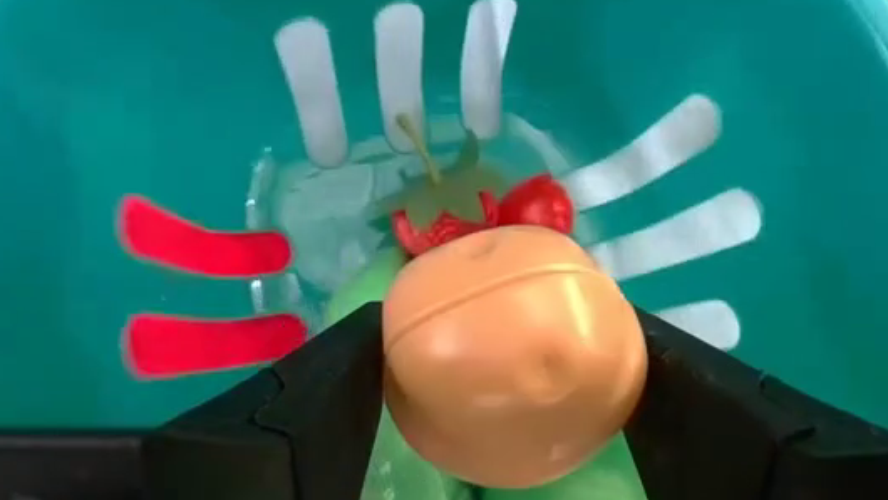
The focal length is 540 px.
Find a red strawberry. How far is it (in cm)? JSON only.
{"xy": [536, 203], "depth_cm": 16.3}
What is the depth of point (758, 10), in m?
0.118
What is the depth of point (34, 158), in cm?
8.8
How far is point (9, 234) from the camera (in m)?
0.081
